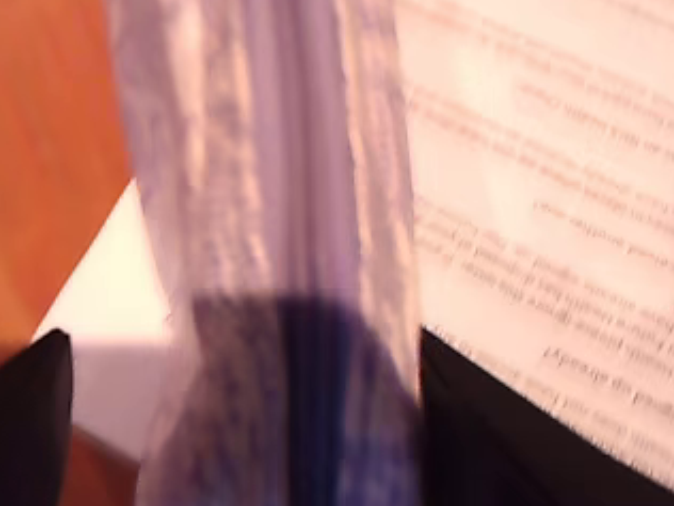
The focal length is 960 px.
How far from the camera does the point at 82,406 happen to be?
20.3 centimetres

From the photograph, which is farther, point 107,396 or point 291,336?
point 107,396

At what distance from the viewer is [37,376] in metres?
0.111

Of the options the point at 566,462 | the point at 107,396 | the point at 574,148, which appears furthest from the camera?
the point at 574,148

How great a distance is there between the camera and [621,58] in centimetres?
24.1

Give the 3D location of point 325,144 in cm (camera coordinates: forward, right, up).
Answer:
(11.8, -0.1, 1.3)

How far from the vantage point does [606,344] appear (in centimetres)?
21.9

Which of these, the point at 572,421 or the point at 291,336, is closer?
the point at 291,336

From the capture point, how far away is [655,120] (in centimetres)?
23.7

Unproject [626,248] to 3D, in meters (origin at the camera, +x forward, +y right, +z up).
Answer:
(0.226, 0.064, 0.001)

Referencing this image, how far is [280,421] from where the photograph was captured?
0.117m

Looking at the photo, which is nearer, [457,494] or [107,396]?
[457,494]

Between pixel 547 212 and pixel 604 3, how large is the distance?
0.059 m

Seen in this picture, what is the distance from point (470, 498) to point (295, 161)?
43 mm

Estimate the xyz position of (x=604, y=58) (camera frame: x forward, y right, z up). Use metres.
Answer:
(0.240, 0.065, 0.047)

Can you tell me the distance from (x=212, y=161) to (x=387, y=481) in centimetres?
4.4

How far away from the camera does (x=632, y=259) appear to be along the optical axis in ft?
0.739

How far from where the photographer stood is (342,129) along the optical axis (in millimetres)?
119

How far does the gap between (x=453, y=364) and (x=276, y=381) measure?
22 mm

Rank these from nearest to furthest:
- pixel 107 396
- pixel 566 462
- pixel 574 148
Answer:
1. pixel 566 462
2. pixel 107 396
3. pixel 574 148

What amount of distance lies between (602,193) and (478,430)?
13.5 cm

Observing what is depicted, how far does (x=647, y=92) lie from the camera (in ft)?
0.783
